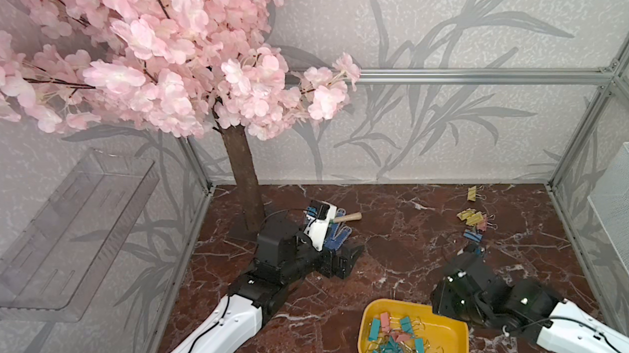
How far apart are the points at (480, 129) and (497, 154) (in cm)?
12.3
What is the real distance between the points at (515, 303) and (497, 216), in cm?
64.8
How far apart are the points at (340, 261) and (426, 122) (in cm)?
58.9
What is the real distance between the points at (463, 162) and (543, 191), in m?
0.28
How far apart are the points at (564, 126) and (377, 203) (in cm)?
61.1
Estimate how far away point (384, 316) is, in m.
0.90
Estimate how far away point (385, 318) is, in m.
0.91
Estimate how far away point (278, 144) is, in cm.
115.6
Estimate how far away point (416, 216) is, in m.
1.15
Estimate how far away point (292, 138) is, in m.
1.14
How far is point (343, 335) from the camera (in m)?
0.91
